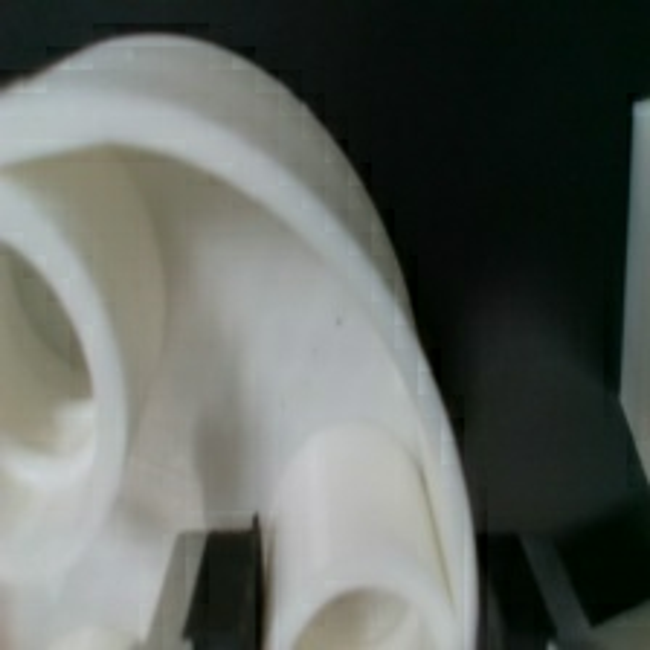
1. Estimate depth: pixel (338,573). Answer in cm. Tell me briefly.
From the viewpoint of this photo, pixel (338,573) is 6.4 cm away.
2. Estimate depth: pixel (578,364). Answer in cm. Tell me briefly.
From the viewpoint of this photo, pixel (578,364) is 9.5 cm away.
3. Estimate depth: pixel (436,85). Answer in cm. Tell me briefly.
From the viewpoint of this photo, pixel (436,85) is 8.1 cm away.
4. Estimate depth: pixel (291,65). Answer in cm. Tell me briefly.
From the viewpoint of this photo, pixel (291,65) is 8.0 cm away.
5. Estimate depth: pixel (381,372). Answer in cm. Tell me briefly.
From the viewpoint of this photo, pixel (381,372) is 7.4 cm away.
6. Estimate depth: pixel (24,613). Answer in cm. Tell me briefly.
From the viewpoint of this photo, pixel (24,613) is 8.1 cm away.
